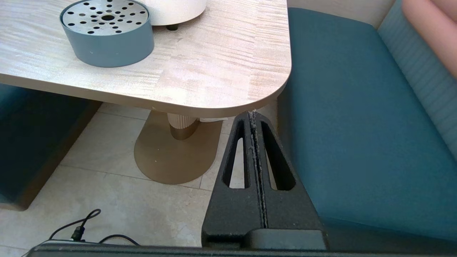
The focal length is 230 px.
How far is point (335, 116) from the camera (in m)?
0.781
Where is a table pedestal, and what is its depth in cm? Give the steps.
Pixel: (173, 160)
Edges: (135, 143), (215, 155)
Span in pixels = √((215 - 135)² + (155 - 143)²) = 81 px
True span ≈ 38.6 cm
Distance from the camera = focal length · true span / span in pixels = 230 · 38.6 / 81 = 109.6 cm
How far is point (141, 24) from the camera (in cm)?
33.4
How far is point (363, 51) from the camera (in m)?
1.075
